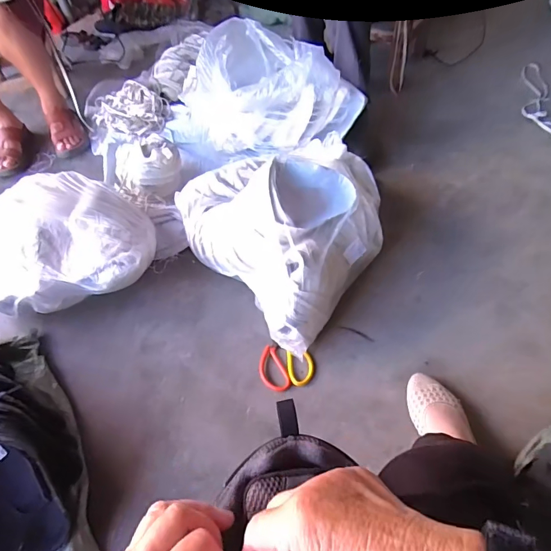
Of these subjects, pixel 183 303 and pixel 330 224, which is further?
pixel 183 303

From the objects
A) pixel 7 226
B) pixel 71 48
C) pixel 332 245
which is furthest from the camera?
pixel 71 48

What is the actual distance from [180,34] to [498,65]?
1298 millimetres

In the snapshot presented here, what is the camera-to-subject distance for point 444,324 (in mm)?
870

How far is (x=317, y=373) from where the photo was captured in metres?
0.835

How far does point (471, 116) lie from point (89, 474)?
4.772 ft

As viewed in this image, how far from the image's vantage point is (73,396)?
84.1 cm

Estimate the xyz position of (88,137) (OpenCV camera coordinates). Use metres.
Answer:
(-0.649, -0.479, 1.438)

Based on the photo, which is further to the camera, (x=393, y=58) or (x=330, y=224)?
(x=393, y=58)

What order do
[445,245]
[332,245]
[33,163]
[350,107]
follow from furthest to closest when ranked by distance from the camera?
[33,163]
[350,107]
[445,245]
[332,245]

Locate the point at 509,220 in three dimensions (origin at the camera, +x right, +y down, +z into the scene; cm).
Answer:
(59.4, -13.9, 105.5)

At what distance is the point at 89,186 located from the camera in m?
0.998

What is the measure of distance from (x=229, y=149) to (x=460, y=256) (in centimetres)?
71.9

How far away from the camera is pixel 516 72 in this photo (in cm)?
149.6

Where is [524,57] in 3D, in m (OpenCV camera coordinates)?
(0.929, -0.816, 1.548)

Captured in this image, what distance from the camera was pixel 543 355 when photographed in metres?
0.825

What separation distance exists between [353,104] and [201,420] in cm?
88.7

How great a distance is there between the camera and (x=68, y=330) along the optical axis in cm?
94.3

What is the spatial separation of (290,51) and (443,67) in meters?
0.717

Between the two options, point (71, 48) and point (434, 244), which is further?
point (71, 48)

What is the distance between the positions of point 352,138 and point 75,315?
3.033 feet

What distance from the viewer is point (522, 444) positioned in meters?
0.708

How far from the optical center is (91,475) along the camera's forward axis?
0.744 m
